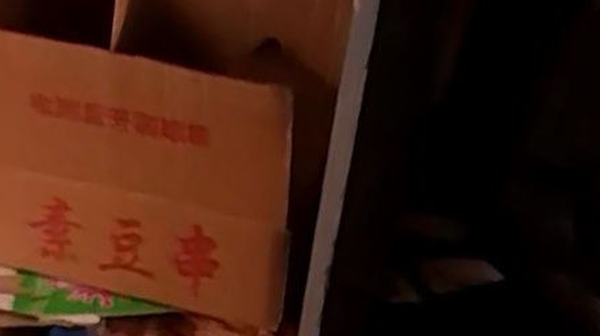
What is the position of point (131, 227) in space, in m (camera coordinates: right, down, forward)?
(-0.138, 0.049, 0.762)

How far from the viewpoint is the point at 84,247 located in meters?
0.783

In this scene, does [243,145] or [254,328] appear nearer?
[243,145]

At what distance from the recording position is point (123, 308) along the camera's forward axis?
793 mm

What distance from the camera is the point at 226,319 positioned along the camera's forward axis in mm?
783

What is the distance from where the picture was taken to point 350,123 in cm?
62.0

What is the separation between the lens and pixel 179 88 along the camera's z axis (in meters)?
0.665

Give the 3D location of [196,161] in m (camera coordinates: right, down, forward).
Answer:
(-0.081, -0.005, 0.721)

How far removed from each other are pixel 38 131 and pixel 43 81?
4.8 centimetres

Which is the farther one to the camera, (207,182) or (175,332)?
(175,332)

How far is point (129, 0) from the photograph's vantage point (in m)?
1.001

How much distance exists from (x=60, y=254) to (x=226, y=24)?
0.306m

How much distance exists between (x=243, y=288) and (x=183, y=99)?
0.172 metres

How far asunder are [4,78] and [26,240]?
15.1cm

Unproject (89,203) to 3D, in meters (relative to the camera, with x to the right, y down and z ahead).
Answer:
(-0.172, 0.029, 0.760)

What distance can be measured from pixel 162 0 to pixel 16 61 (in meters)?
0.307

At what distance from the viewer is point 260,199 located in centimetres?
72.1

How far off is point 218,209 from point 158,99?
0.104 m

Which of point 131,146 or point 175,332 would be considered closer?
point 131,146

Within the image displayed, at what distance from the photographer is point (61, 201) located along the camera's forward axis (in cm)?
76.6

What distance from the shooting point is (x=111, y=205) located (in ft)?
2.478
